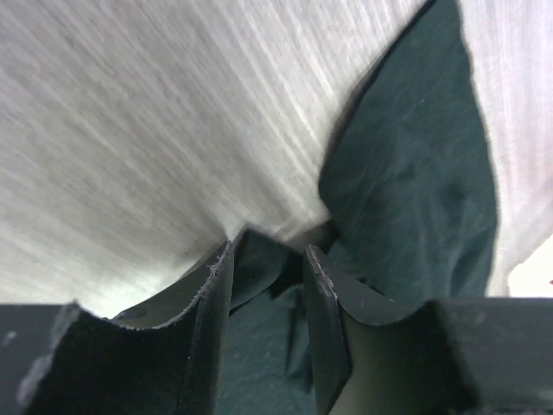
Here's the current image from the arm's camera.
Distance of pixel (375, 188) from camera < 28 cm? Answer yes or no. Yes.
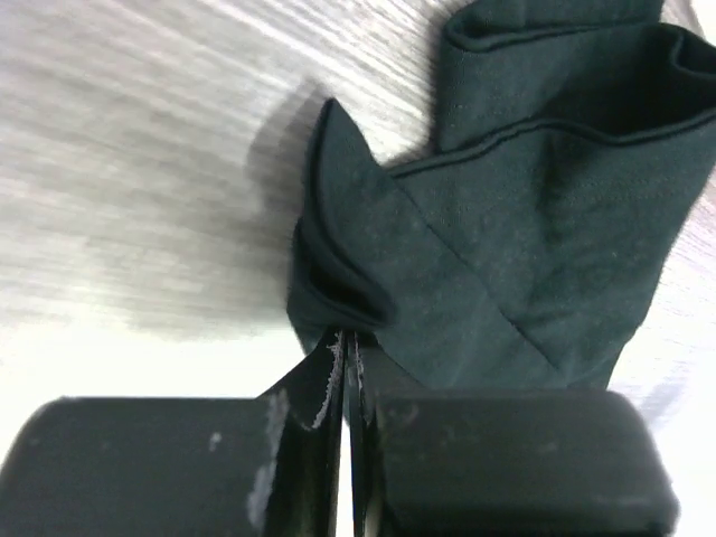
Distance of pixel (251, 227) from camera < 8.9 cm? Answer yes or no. No.
